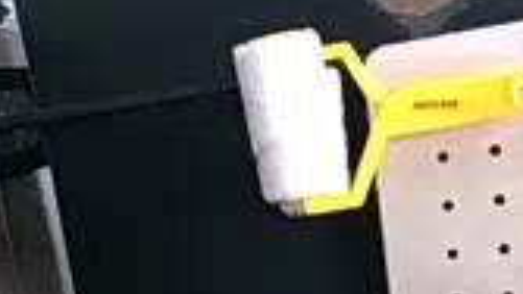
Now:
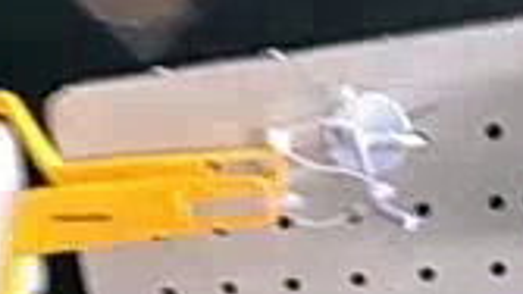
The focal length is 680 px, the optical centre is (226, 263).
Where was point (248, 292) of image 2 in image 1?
[515, 202]
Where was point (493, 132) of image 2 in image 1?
out of view
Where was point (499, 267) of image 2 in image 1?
out of view
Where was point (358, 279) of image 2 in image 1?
out of view
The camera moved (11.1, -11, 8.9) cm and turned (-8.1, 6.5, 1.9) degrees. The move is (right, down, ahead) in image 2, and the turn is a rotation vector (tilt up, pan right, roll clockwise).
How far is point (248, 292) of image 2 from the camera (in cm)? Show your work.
Same point in image 1: (515, 202)
Lens distortion: small
Corrected for the turn = (515, 202) rotated by (8.1, -6.5, -1.9) degrees = (430, 99)
Disparity in y = 99 - 292 = -193 px
Pixels from centre = 99 - 263 = -164 px
Depth = (focal length * move down - pixels from centre * move ahead) / disparity = (680 * (-11) - (-164) * 8.9) / (-193) = (-7480 - (-1459.6)) / (-193) = -6020.4 / (-193) = 31.2 cm
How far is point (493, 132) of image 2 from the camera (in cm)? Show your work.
Same point in image 1: out of view, so can't triangulate
Estimated depth ≈ 27.3 cm
